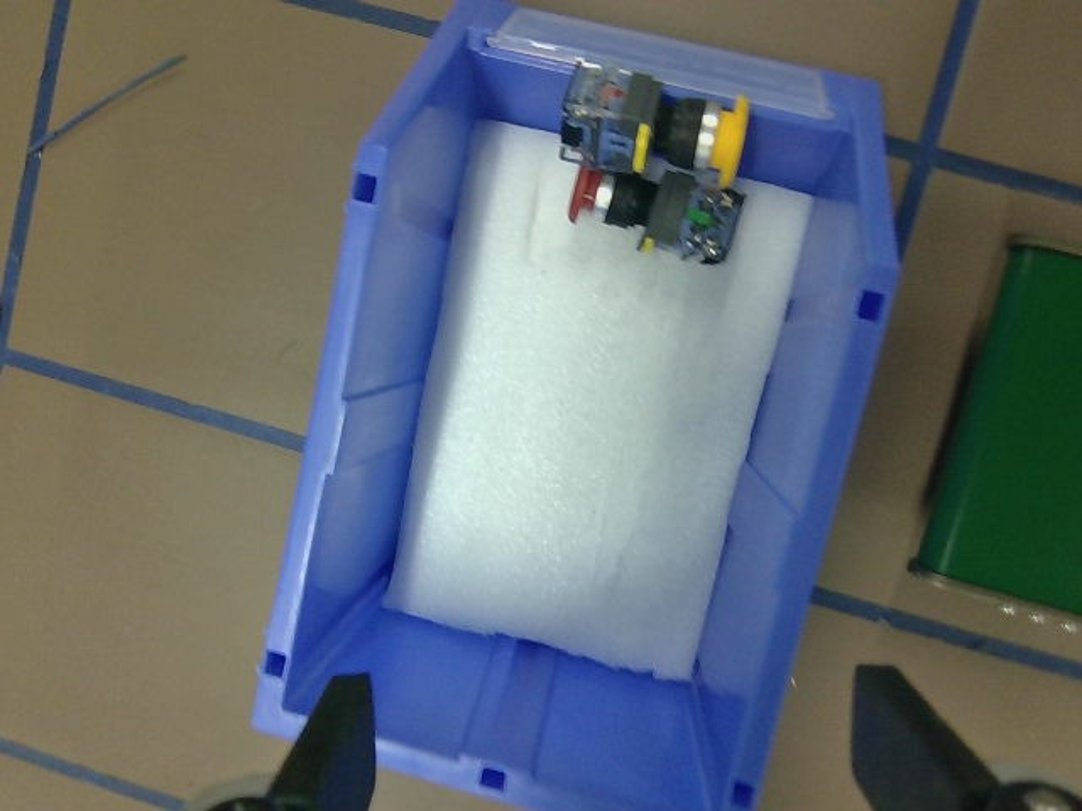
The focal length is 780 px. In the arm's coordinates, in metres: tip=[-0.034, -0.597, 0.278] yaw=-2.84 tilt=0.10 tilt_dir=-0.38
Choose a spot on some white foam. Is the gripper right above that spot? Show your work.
White foam: at (599, 370)
Spot straight below the gripper: (611, 495)
Gap right in the image ≈ -0.004 m
Gap up in the image ≈ 0.064 m
Image right, in the arm's axes = (cos(yaw), sin(yaw)) = (cos(-2.84), sin(-2.84)) = (-0.955, -0.297)
Image up, in the arm's axes = (-sin(yaw), cos(yaw)) = (0.297, -0.955)
Move = gap right · image right + gap up · image up = -0.004 · (-0.955, -0.297) + 0.064 · (0.297, -0.955) = (0.023, -0.060) m
Goal = tip + move = (-0.034, -0.597) + (0.023, -0.060) = (-0.011, -0.657) m
Distance to move = √(0.023² + (-0.060)²) = 0.064 m
Lined up (within 0.02 m)? 0.064 ≥ 0.02, so no
